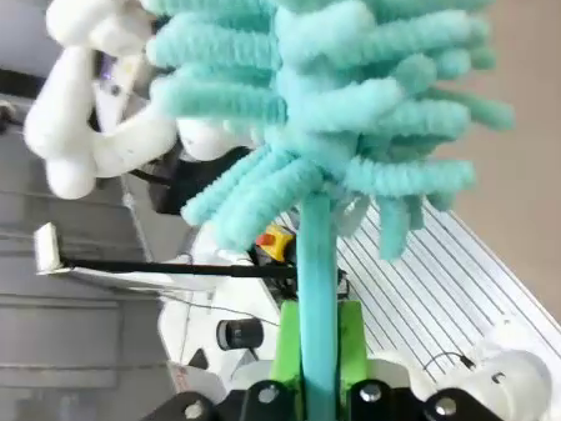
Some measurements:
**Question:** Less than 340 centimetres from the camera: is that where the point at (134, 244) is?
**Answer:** no

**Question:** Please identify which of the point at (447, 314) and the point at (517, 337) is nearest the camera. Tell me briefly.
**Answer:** The point at (517, 337), I think.

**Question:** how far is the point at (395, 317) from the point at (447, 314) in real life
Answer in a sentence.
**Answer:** The distance is about 13.8 centimetres.

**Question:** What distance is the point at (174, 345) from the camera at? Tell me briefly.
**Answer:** Looks like 153.8 centimetres.

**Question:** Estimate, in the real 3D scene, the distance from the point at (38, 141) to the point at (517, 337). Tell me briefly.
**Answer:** Straight line: 102.2 centimetres.

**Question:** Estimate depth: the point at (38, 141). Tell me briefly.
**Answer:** Around 85.6 centimetres.

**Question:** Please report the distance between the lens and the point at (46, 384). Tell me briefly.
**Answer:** 296.6 centimetres from the camera.

